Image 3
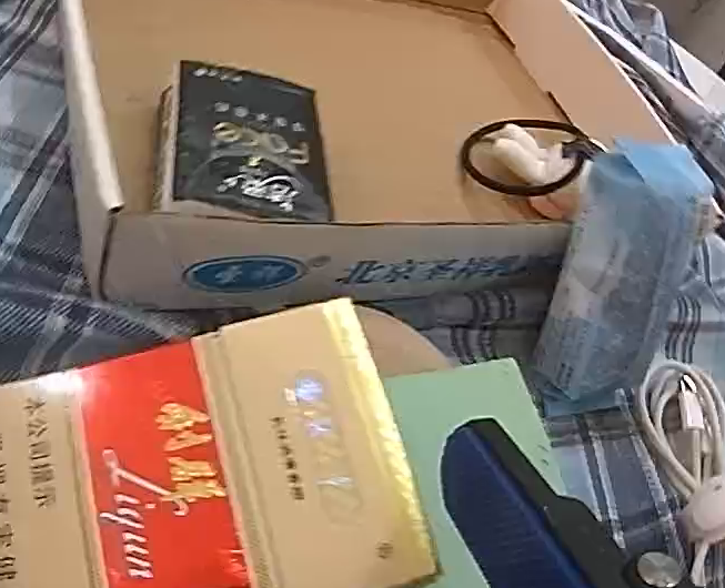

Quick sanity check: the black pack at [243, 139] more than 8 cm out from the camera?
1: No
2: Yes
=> 2: Yes
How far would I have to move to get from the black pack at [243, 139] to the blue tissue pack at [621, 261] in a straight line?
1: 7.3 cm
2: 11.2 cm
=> 2: 11.2 cm
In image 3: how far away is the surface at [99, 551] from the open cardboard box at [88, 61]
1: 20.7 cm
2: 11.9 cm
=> 2: 11.9 cm
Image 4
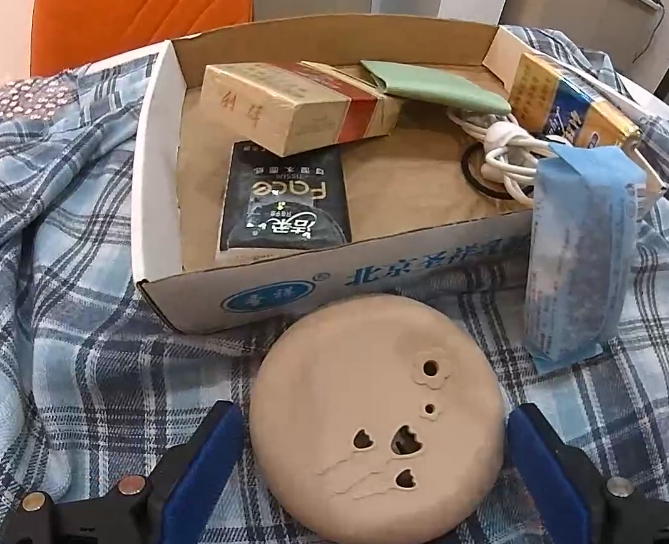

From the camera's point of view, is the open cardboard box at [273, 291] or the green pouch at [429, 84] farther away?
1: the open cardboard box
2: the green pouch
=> 2: the green pouch
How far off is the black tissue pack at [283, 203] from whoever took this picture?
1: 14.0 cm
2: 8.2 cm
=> 1: 14.0 cm
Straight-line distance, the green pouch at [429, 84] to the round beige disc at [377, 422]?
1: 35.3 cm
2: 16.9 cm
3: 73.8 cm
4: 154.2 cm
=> 2: 16.9 cm
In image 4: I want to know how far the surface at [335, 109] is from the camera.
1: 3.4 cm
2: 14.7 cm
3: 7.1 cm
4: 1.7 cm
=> 2: 14.7 cm
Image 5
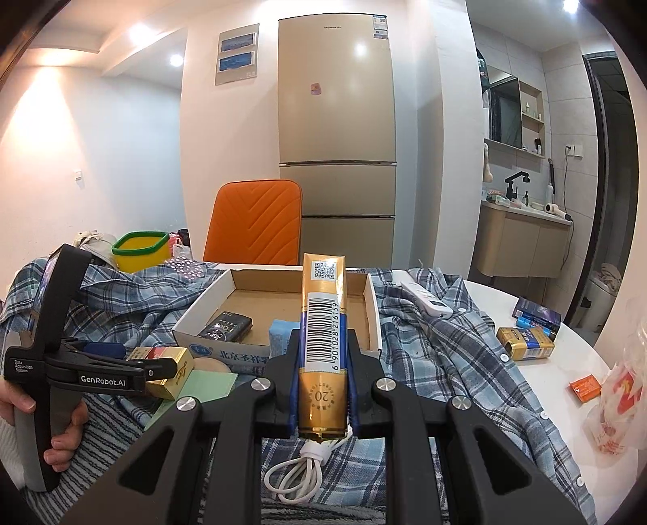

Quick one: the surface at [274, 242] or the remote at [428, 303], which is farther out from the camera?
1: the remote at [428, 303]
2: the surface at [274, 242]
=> 2: the surface at [274, 242]
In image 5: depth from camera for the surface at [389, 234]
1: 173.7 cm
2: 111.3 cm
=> 2: 111.3 cm
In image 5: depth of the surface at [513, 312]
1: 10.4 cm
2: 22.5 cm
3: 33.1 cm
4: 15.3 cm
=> 3: 33.1 cm
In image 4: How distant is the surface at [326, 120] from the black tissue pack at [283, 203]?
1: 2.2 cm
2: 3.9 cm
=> 2: 3.9 cm
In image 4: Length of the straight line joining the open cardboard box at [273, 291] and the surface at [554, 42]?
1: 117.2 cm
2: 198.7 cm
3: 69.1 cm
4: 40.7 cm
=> 4: 40.7 cm
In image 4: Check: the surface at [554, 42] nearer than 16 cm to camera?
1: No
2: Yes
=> 1: No
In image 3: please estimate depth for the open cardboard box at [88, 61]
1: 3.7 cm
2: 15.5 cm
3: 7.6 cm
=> 2: 15.5 cm
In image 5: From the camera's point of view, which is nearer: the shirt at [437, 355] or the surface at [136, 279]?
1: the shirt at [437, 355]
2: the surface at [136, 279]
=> 1: the shirt at [437, 355]
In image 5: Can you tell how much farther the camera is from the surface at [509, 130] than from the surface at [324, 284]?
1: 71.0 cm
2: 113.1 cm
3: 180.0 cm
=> 2: 113.1 cm
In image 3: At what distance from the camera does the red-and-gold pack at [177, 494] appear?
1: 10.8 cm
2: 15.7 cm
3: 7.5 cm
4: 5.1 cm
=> 1: 10.8 cm
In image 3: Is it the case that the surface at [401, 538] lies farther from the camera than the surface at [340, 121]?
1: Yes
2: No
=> 2: No
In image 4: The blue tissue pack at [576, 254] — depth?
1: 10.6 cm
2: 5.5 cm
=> 1: 10.6 cm
